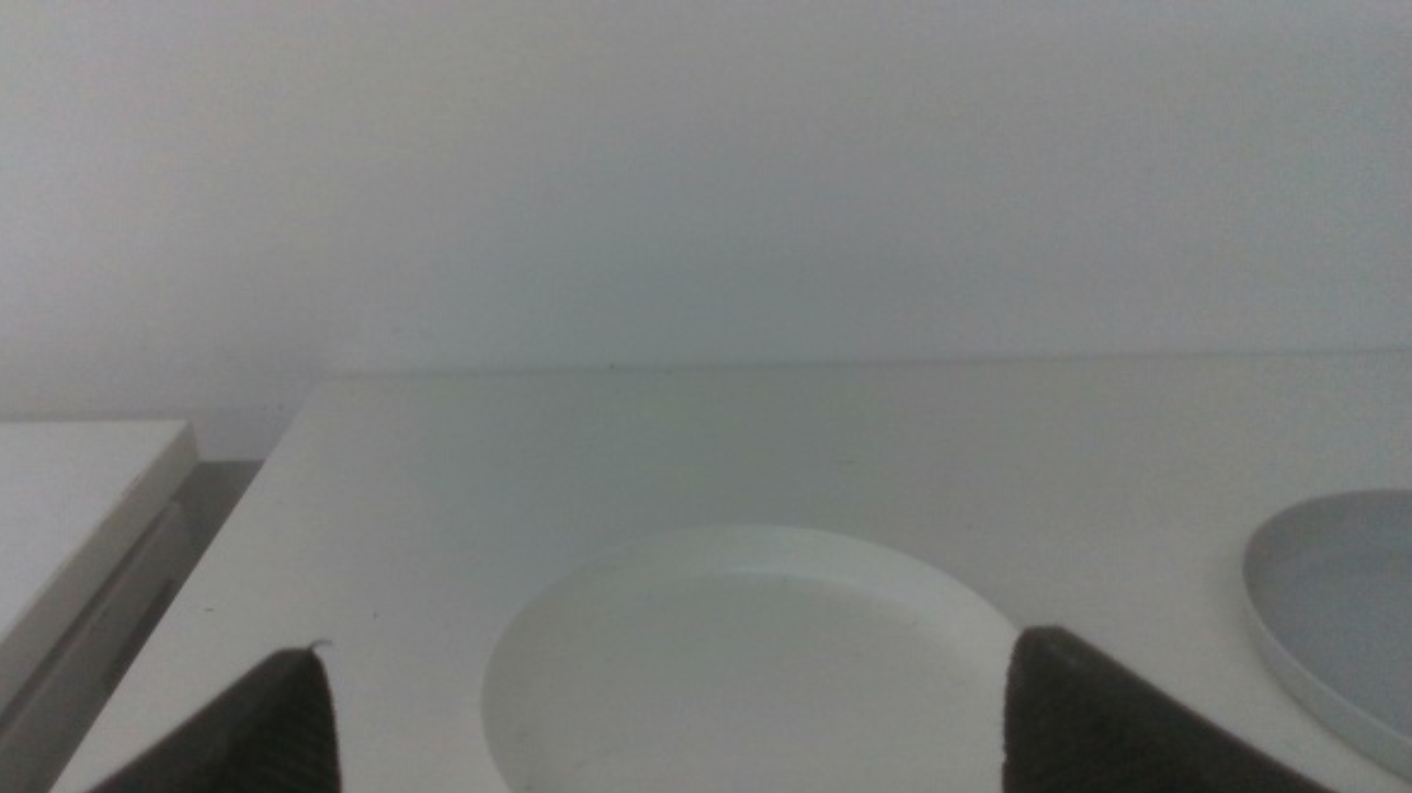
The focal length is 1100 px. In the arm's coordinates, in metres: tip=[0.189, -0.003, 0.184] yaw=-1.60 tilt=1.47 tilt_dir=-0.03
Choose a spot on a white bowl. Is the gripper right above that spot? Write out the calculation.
White bowl: at (746, 668)
Going straight down, the gripper lands: below the picture
Error right in the picture ≈ 0.033 m
Error up in the picture ≈ 0.215 m
Picture right, in the arm's axes = (cos(yaw), sin(yaw)) = (cos(-1.60), sin(-1.60)) = (-0.029, -1.000)
Picture up, in the arm's axes = (-sin(yaw), cos(yaw)) = (1.000, -0.029)
Move = error right × picture right + error up × picture up = 0.033 × (-0.029, -1.000) + 0.215 × (1.000, -0.029) = (0.214, -0.039) m
Goal = tip + move = (0.189, -0.003) + (0.214, -0.039) = (0.403, -0.042) m
Distance to move = √(0.214² + (-0.039)²) = 0.218 m
Lined up (within 0.02 m)? 0.218 ≥ 0.02, so no
